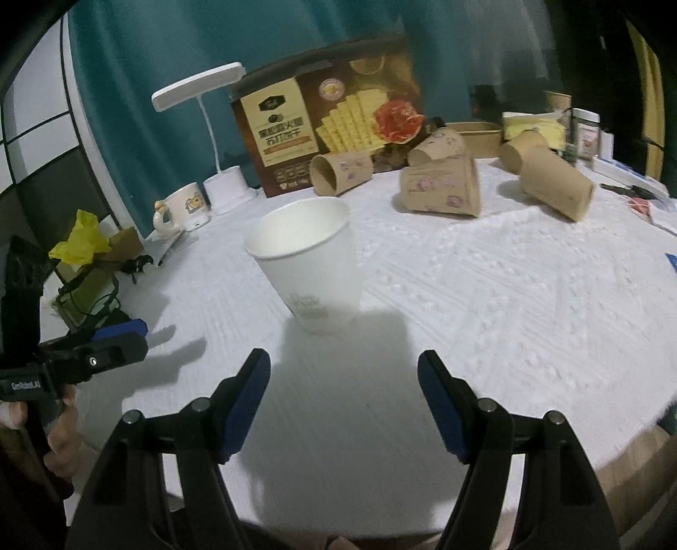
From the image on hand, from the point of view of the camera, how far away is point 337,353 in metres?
0.177

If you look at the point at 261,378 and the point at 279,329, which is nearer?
the point at 261,378

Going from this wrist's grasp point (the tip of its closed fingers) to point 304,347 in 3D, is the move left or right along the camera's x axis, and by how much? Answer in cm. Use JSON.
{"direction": "left", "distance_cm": 2.9}

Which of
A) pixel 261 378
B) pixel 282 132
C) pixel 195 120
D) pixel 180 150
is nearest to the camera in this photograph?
pixel 261 378

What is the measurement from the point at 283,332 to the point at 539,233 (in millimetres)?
269

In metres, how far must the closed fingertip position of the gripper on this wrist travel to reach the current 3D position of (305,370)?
0.056

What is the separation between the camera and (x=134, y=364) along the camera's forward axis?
0.701 feet

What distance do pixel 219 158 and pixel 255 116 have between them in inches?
8.51

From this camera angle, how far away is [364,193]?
378mm

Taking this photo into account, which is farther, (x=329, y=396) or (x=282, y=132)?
(x=282, y=132)

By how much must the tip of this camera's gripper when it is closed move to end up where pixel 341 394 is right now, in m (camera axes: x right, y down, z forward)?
(-0.001, 0.032, 0.023)

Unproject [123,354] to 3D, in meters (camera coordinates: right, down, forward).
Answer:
(-0.131, 0.042, 0.111)

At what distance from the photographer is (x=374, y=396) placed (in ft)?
0.478

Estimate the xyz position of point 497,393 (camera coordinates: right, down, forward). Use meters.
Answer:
(0.091, 0.064, 0.122)

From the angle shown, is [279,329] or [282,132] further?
[282,132]

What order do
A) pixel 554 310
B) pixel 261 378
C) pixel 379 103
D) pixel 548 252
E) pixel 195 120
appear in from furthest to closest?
pixel 195 120, pixel 379 103, pixel 548 252, pixel 554 310, pixel 261 378

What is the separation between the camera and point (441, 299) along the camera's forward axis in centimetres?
18.8

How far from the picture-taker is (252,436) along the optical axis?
0.459 ft

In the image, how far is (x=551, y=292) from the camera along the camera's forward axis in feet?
0.513

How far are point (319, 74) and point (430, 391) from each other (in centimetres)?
45.6

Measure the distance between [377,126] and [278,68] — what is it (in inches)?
8.00

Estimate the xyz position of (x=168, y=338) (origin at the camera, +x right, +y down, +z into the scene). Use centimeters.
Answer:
(-19.0, 5.9, 23.4)

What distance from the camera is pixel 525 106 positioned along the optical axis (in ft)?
2.027

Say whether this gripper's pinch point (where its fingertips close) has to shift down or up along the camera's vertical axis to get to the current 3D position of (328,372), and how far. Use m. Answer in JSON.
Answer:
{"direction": "down", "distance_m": 0.023}

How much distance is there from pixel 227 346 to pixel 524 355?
22.9 centimetres

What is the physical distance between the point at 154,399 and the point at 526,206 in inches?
17.72

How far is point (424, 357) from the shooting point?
0.106 metres
